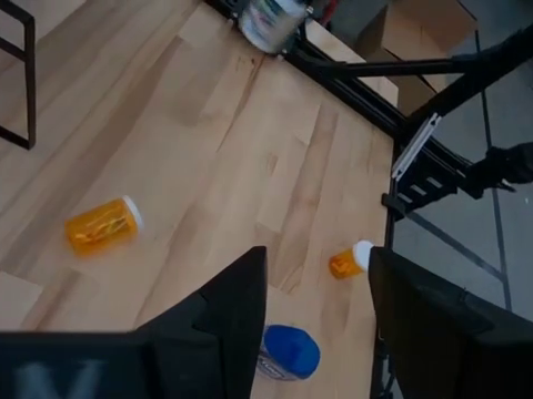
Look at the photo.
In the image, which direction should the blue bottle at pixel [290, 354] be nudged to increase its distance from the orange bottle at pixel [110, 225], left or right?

right

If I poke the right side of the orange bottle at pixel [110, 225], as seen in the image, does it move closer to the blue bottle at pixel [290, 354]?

no

